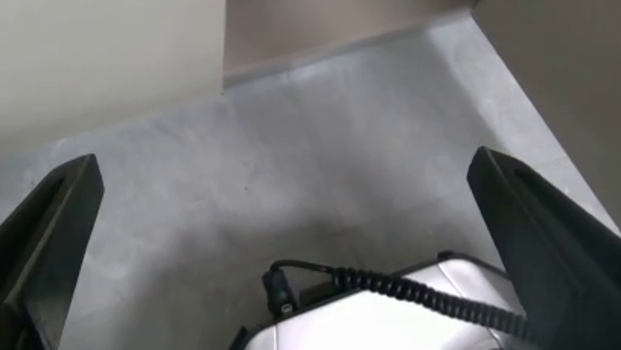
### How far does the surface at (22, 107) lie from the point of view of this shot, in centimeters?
47.9 centimeters

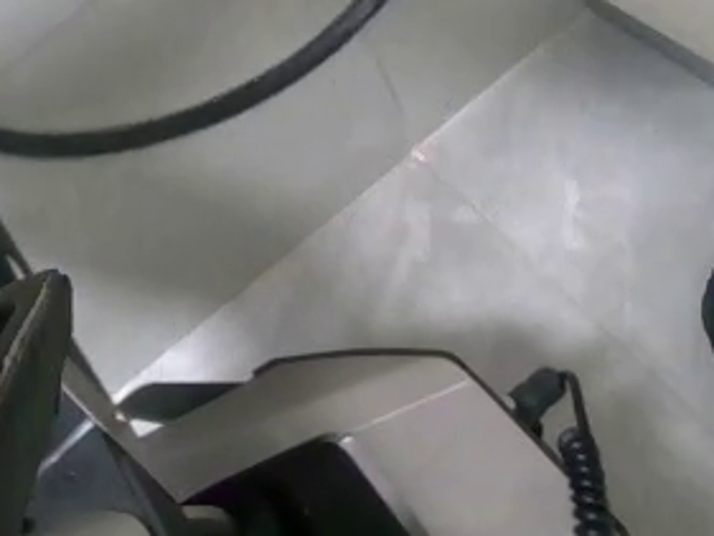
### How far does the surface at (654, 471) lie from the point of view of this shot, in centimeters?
72.5 centimeters

